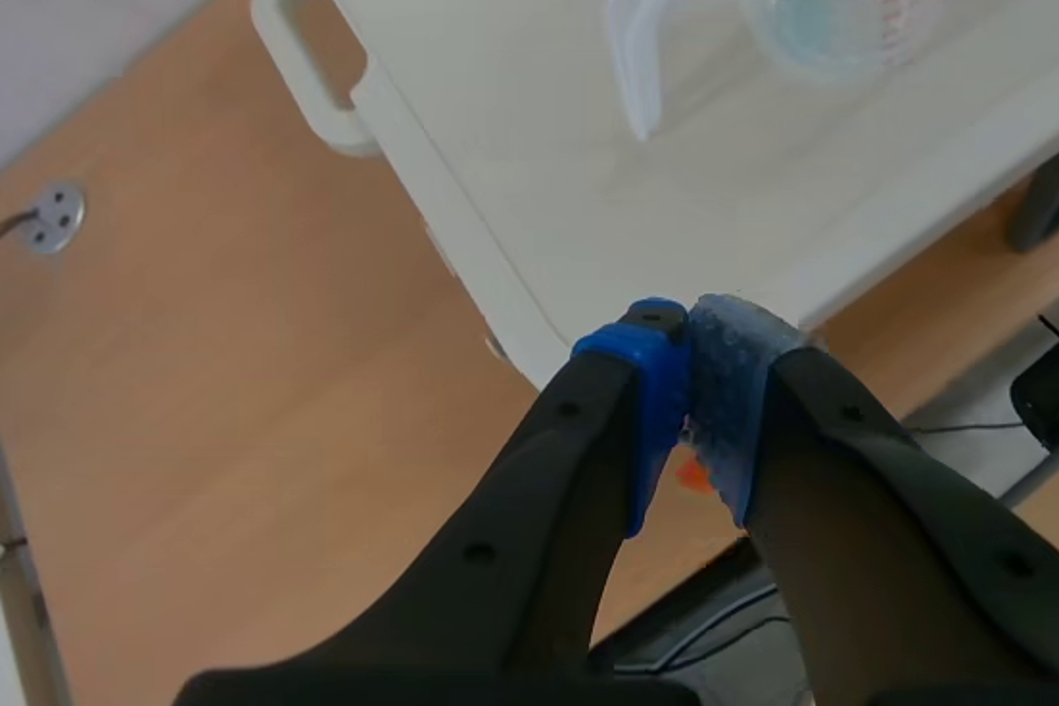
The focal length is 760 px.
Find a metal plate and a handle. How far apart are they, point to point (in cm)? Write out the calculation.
Metal plate: at (48, 233), depth ~ 70.6 cm
Handle: at (330, 119), depth ~ 36.6 cm
Gap in the image plane ~ 40.0 cm
Depth gap = 70.6 - 36.6 = 34.0 cm
Distance = sqrt(gap in the image plane**2 + depth gap**2) = sqrt(40.0**2 + 34.0**2) = 52.5 cm
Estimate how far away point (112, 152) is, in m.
0.719
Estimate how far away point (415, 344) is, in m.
0.572
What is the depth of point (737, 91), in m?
0.307
